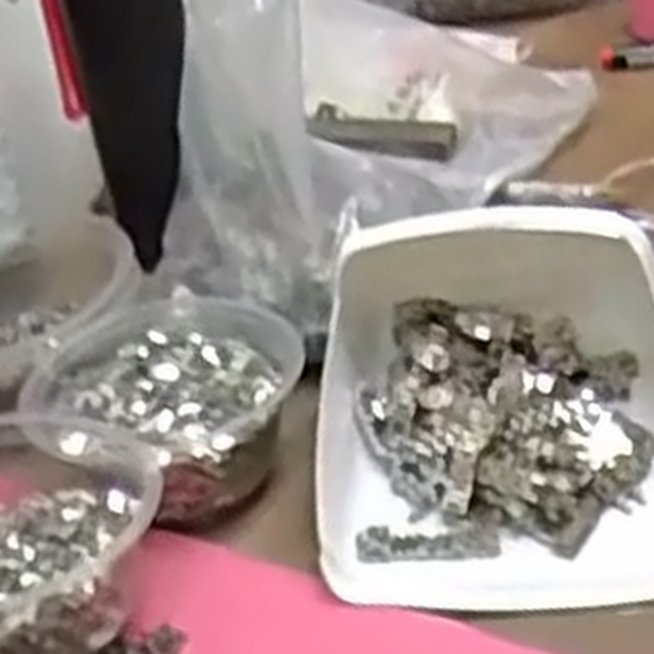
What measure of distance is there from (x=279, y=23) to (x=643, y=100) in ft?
1.032

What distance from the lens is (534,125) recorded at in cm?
86.3

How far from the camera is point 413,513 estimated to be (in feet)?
1.989

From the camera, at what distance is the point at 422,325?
2.216 feet

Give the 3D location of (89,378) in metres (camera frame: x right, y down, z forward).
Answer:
(-0.103, 0.022, 0.651)

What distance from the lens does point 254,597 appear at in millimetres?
579

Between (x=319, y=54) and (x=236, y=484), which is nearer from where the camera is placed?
(x=236, y=484)

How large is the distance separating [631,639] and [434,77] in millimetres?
477

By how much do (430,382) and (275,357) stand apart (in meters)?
0.075

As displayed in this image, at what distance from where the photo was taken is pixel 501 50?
98.7 cm

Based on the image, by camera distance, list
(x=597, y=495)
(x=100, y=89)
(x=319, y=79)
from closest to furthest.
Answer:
(x=597, y=495) < (x=100, y=89) < (x=319, y=79)

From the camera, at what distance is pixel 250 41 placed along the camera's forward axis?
0.685 m

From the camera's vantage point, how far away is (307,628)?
562 mm

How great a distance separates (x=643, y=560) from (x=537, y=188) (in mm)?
295

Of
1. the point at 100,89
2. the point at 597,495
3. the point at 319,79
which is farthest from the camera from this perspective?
the point at 319,79

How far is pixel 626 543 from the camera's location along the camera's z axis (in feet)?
1.894

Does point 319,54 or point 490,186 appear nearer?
point 490,186

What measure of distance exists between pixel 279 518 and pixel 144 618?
0.073m

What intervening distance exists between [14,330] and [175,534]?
17.8 centimetres

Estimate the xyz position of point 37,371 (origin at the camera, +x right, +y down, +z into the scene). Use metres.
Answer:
(-0.129, 0.019, 0.671)

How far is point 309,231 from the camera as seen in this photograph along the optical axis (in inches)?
28.62

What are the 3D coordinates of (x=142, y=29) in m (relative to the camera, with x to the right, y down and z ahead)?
(-0.100, -0.162, 0.798)

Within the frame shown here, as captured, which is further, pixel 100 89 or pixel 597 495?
pixel 100 89
